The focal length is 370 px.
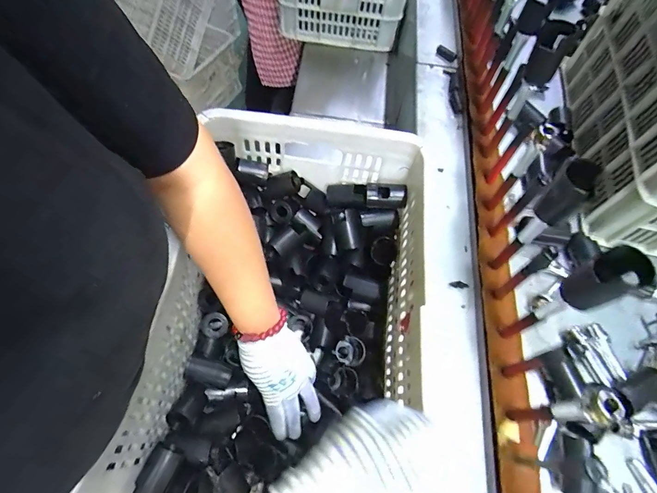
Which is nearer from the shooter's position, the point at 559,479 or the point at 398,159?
the point at 559,479

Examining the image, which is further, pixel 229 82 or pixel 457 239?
pixel 229 82

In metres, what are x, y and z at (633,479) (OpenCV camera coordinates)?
(0.371, 0.283, 0.445)

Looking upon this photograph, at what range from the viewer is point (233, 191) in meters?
0.37

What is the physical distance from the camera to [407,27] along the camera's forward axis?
0.91 metres

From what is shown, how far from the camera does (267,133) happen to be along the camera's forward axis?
0.56 meters

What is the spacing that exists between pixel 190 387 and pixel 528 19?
76.2 cm

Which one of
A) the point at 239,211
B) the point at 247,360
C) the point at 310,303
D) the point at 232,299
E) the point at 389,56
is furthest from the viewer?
the point at 389,56

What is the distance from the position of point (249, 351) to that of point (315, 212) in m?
0.28

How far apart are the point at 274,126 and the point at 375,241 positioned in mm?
241

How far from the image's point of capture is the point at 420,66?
0.73 meters

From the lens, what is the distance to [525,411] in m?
0.43

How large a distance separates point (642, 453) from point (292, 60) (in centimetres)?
121.2

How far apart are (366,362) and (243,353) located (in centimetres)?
21.9

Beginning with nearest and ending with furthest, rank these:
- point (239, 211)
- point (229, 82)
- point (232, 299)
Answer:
point (239, 211) < point (232, 299) < point (229, 82)

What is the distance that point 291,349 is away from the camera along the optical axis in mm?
512

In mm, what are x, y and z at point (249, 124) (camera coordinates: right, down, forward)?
(-119, -184, 554)

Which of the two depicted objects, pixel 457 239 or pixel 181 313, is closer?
pixel 181 313

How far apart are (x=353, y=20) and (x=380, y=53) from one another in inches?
4.48

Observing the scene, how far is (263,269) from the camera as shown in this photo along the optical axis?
0.44 metres

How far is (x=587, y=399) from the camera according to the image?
321mm

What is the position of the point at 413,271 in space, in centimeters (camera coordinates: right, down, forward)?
(11.8, 3.4, 50.9)

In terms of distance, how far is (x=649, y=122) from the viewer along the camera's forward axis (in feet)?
1.66
